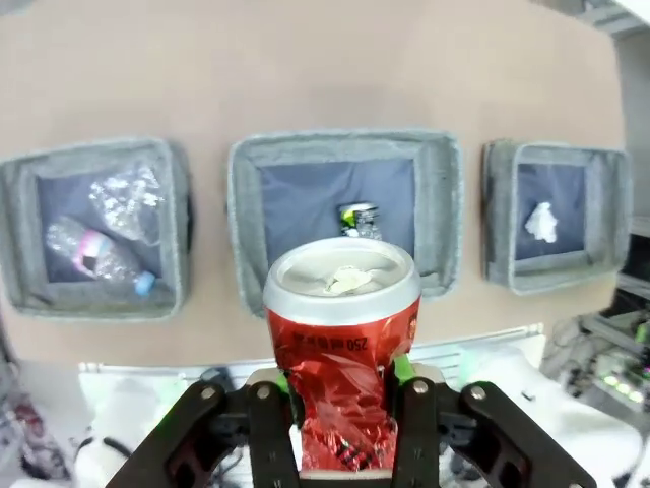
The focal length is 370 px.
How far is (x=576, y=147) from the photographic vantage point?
0.463 meters

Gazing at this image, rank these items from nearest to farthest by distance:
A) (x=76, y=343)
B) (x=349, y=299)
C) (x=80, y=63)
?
(x=349, y=299) → (x=80, y=63) → (x=76, y=343)

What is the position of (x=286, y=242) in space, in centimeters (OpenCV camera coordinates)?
(-5.6, -1.1, 49.6)

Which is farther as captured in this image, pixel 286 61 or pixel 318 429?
pixel 286 61

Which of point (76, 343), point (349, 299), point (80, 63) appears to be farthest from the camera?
point (76, 343)

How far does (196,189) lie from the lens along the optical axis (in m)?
0.472

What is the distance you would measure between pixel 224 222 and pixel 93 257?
187mm

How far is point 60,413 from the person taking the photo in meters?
1.385

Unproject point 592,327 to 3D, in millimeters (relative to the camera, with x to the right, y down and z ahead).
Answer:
(1413, 413, 1587)

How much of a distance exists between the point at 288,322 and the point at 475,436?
0.067m

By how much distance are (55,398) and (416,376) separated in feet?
6.542

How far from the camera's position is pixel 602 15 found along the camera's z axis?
75.6 centimetres

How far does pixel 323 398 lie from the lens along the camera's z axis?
0.115 m

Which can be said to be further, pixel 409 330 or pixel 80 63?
pixel 80 63

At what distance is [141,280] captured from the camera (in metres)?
0.451

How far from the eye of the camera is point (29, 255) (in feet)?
1.424

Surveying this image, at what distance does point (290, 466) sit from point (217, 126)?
459 millimetres

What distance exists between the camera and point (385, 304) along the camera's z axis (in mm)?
104

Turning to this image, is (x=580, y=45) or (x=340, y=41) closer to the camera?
(x=340, y=41)

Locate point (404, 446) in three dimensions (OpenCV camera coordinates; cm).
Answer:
(1.9, 5.0, 8.3)

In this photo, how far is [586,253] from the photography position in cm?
58.3

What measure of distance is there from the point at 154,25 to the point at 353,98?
0.307m

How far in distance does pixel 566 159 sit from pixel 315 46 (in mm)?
459
